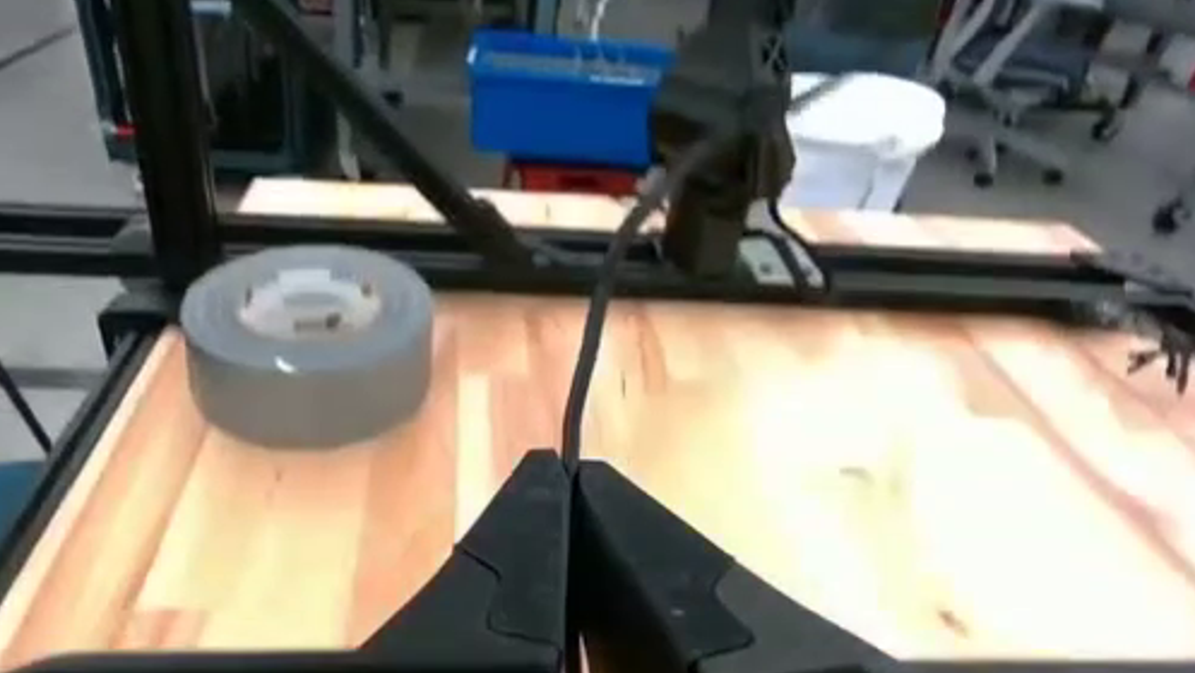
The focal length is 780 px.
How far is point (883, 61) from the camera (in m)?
2.411
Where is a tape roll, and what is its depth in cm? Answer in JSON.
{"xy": [308, 340], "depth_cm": 39.3}
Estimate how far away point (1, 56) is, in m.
3.330
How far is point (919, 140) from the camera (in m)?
1.562
